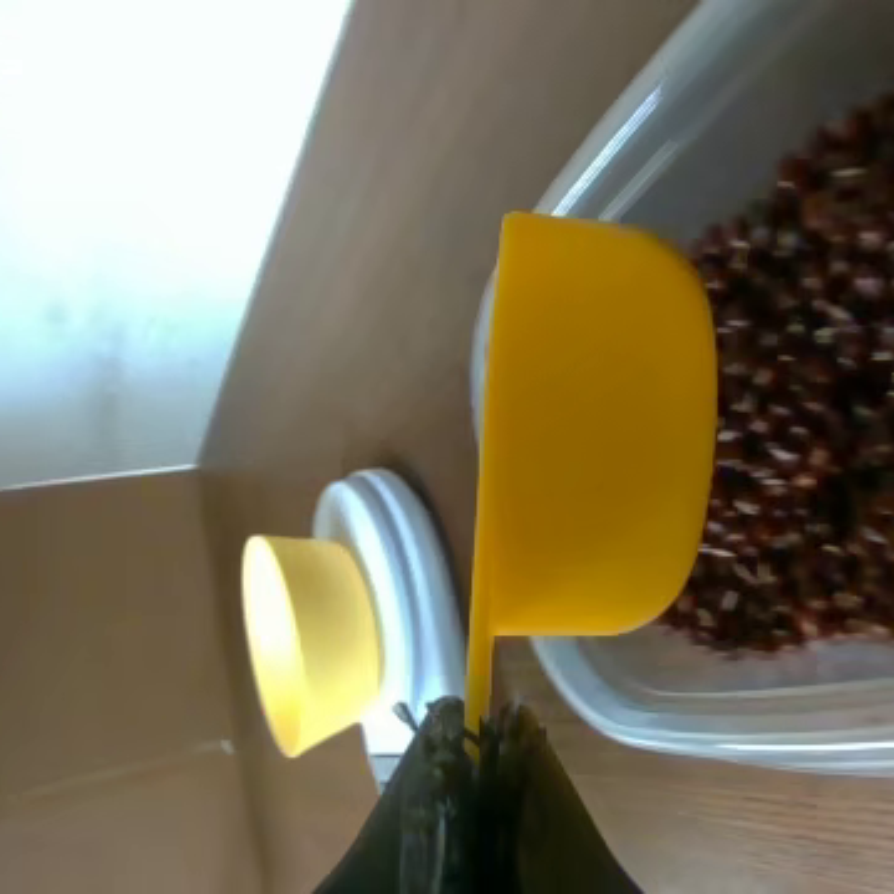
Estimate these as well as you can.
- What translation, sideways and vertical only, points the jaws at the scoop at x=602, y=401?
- 0.5 in to the right / 1.4 in up
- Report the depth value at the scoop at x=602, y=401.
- 3.9 in
